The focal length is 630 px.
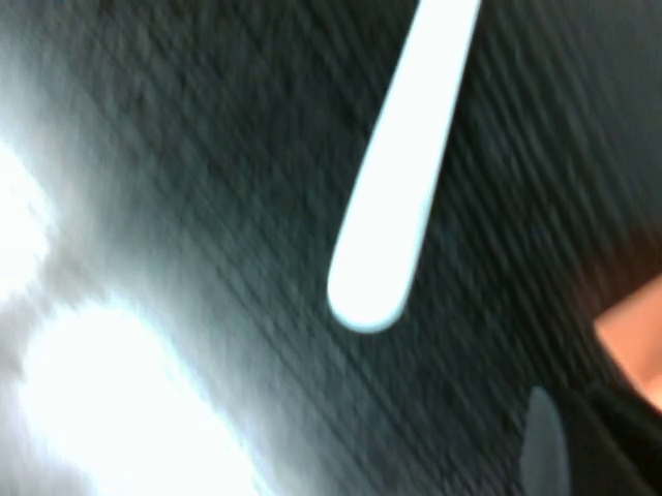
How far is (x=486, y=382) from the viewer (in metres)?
0.193

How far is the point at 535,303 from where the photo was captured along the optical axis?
0.184 m

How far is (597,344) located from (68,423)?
0.164m

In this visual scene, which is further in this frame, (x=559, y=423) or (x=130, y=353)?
(x=130, y=353)

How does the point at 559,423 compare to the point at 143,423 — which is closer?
the point at 559,423

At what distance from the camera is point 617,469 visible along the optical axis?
85 millimetres

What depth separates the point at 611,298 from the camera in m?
0.182

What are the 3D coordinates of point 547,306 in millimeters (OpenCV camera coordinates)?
(64, 13, 184)

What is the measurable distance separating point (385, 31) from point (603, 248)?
8.6 cm

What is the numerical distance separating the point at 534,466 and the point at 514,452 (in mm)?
91

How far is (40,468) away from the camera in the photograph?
0.672 feet

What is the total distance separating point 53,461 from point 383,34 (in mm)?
165

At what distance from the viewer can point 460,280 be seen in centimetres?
18.5

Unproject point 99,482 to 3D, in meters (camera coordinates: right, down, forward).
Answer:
(-0.074, 0.072, 0.205)

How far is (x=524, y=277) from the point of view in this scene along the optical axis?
182 millimetres

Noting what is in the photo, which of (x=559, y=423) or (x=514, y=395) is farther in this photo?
(x=514, y=395)

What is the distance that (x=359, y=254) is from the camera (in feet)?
0.568

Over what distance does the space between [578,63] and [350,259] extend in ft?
0.262

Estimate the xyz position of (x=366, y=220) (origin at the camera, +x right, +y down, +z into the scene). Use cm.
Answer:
(1.0, -1.1, 17.0)

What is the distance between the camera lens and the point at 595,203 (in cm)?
17.8

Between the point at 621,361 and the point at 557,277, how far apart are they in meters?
0.030
